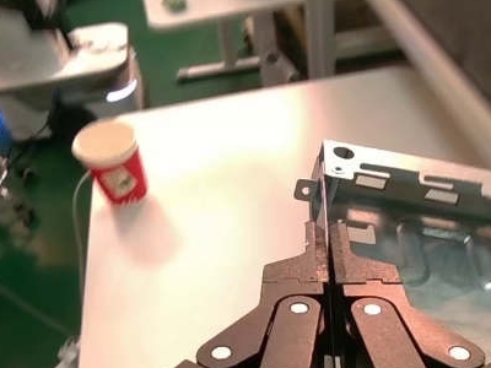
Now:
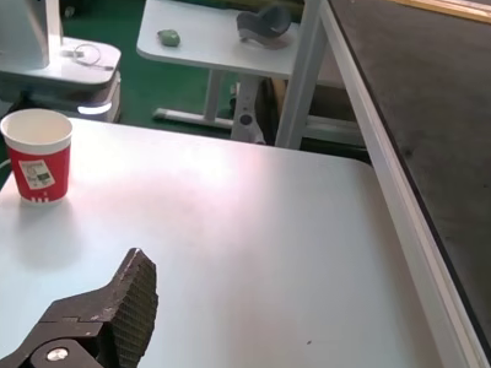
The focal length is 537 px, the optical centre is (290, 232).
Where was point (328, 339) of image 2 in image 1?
hidden
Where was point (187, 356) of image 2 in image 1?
hidden
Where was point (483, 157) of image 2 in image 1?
out of view
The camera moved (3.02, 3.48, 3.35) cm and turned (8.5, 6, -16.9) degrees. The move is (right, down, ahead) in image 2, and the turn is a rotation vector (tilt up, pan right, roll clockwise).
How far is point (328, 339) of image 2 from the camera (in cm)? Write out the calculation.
Same point in image 1: hidden, so can't triangulate
Depth ≈ 64.3 cm
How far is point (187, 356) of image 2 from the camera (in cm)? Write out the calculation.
Same point in image 1: hidden, so can't triangulate
Depth ≈ 58.3 cm
